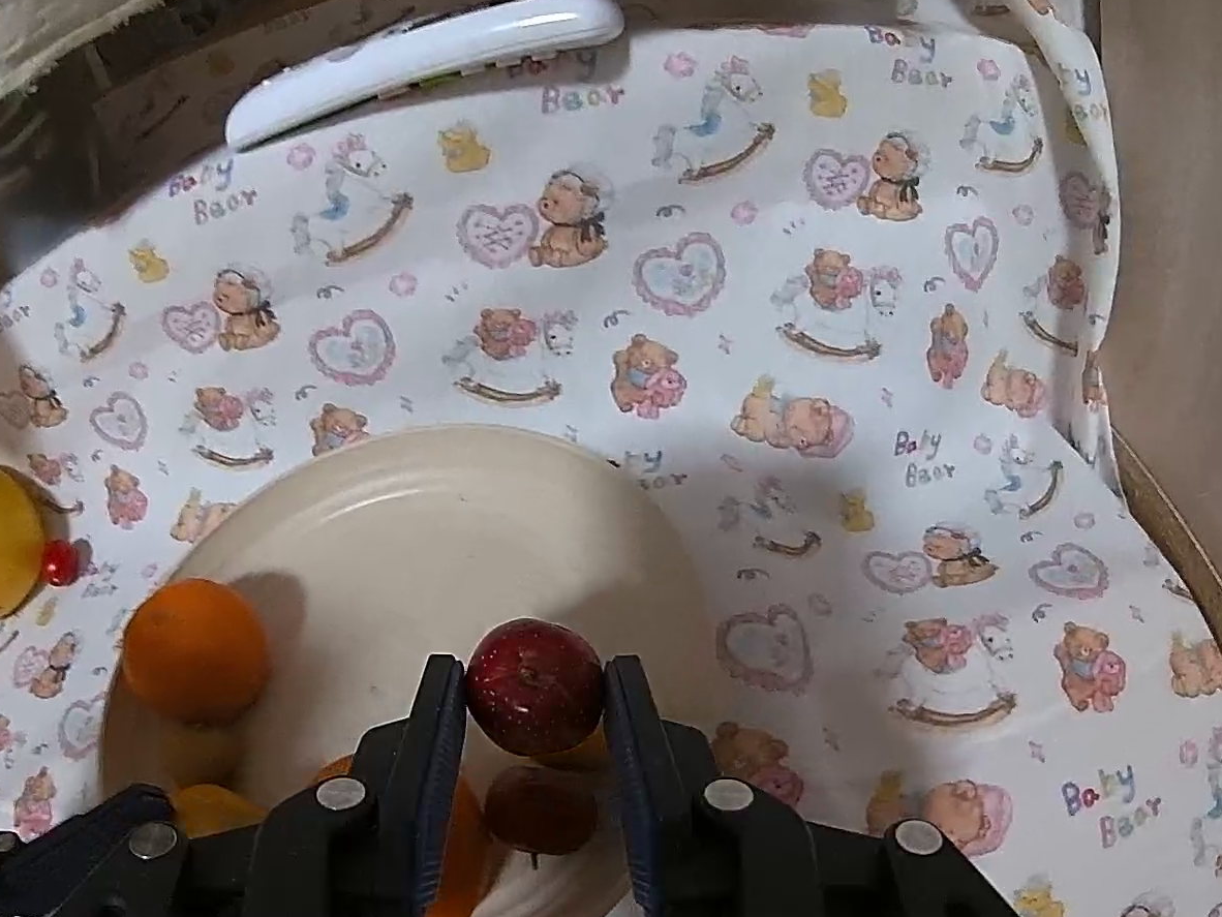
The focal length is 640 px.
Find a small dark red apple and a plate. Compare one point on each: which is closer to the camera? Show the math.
Small dark red apple: at (530, 677), depth ≈ 11.4 cm
Plate: at (380, 555), depth ≈ 22.2 cm
Depths: 11.4 < 22.2
Closer to the camera: small dark red apple
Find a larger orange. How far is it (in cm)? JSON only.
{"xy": [191, 649], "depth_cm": 17.0}
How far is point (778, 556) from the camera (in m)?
0.203
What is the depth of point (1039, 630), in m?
0.158
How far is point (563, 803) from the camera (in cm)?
13.1
